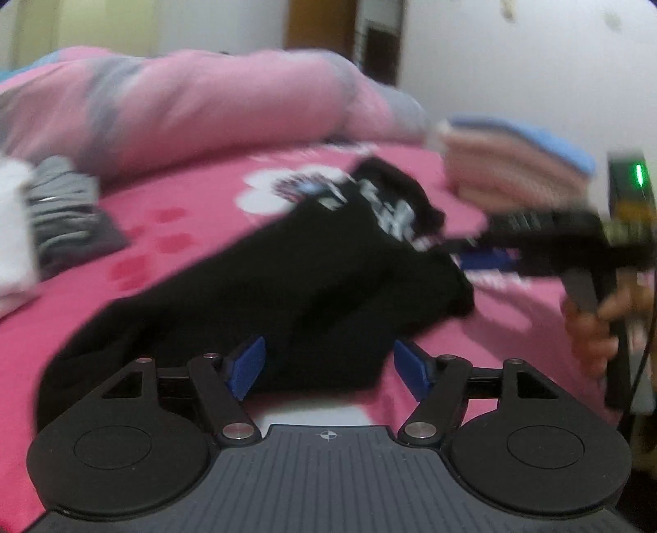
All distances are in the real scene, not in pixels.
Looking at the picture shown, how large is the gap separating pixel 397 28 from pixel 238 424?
295.3 cm

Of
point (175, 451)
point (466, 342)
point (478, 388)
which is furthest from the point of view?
point (466, 342)

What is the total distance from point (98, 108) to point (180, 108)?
15.0 centimetres

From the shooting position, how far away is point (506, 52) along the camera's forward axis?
121.4cm

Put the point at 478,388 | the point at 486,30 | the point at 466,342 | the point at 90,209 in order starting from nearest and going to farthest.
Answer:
the point at 478,388, the point at 466,342, the point at 90,209, the point at 486,30

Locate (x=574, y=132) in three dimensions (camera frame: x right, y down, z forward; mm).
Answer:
(1169, -657, 1012)

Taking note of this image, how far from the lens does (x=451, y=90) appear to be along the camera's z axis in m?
1.75

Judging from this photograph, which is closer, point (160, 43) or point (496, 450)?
point (496, 450)

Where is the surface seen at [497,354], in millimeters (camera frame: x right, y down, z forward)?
(129, 65, 205)

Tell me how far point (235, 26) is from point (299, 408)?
8.448 feet

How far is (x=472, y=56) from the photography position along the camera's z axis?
4.794 feet

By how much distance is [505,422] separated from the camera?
0.186 ft

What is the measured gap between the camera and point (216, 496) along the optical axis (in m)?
0.04

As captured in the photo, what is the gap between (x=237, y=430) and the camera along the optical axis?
0.06 meters

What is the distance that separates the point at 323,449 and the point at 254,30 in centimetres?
262.0

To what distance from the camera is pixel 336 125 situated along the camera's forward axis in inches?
25.27

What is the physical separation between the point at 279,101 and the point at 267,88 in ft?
0.12

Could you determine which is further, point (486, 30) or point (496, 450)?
point (486, 30)

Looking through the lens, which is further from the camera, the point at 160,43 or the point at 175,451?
the point at 160,43

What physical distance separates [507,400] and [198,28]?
2252 mm

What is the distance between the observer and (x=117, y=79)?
1.129ft

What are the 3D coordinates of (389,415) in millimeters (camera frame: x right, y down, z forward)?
(34, 83, 161)

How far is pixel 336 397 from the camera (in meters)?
0.17
